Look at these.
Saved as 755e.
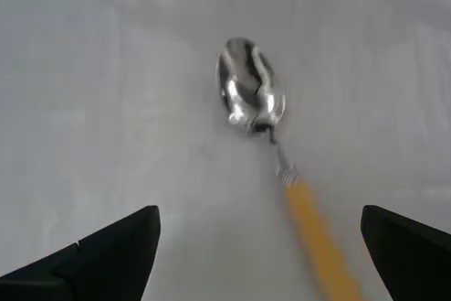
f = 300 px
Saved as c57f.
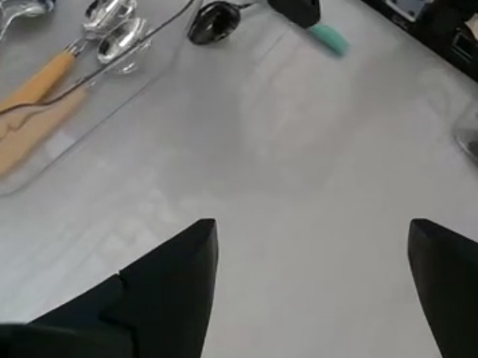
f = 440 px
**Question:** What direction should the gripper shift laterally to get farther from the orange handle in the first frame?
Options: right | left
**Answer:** left

